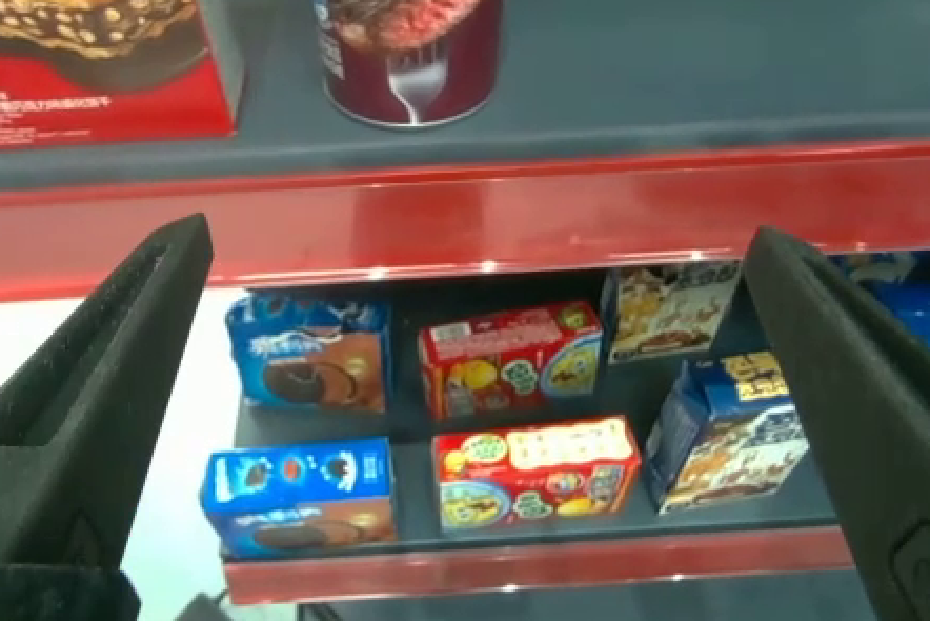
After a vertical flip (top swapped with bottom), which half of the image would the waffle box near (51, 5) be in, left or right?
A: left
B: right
A
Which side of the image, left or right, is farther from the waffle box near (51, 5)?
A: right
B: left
A
